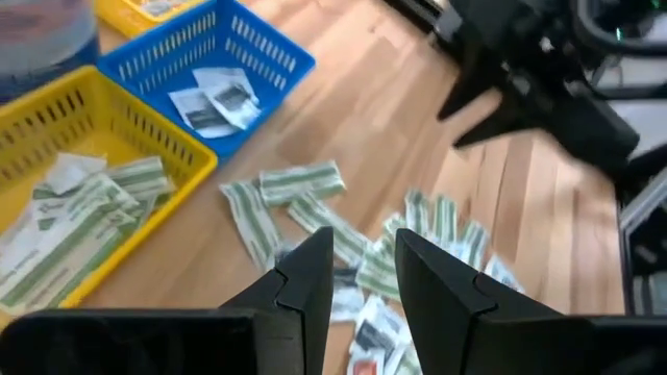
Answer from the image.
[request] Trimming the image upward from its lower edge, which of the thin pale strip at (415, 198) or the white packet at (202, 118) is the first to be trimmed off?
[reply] the thin pale strip
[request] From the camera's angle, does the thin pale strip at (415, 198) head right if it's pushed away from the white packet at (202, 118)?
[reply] yes
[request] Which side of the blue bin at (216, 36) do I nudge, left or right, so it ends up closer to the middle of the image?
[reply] left
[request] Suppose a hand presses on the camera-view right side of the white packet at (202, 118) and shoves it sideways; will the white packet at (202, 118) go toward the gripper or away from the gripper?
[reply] away from the gripper
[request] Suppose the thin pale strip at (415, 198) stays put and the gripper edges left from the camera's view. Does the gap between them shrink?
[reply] no
